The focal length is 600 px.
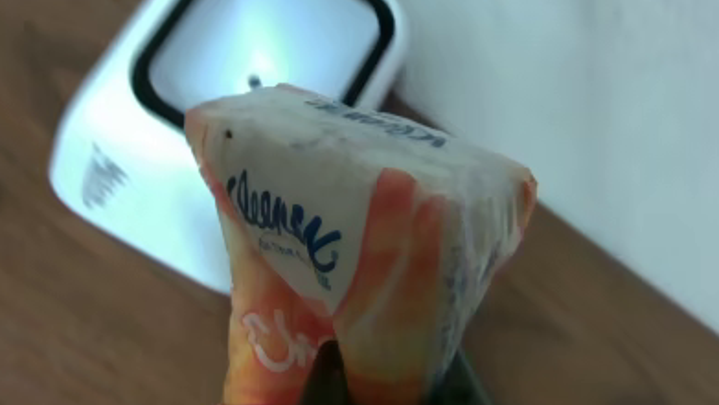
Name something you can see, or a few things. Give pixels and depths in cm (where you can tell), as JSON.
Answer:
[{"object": "barcode scanner", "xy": [251, 85]}, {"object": "tabletop", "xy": [11, 398], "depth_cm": 20.6}, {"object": "orange tissue pack", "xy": [350, 267], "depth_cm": 7.9}, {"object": "white scanner", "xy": [122, 157], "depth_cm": 19.7}]

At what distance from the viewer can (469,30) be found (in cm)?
25.3

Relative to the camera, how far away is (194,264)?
0.765ft

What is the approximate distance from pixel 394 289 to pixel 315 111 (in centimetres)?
4.0

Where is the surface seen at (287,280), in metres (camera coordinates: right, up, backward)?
(-0.011, -0.012, -0.091)

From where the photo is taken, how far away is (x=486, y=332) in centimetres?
30.0

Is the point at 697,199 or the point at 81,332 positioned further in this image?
the point at 697,199

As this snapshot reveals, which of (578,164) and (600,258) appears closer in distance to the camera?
(578,164)

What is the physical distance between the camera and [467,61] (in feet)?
0.877

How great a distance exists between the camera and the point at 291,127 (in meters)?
0.092

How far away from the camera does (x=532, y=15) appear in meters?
0.235

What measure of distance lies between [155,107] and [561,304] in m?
0.239

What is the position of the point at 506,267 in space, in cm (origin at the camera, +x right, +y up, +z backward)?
(7.9, -3.5, -31.9)

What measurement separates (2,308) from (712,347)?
0.382 m

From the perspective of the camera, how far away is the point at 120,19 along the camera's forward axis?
271 mm

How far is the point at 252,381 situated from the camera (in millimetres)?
116

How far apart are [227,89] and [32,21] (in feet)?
0.382

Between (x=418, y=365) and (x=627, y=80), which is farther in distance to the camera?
(x=627, y=80)
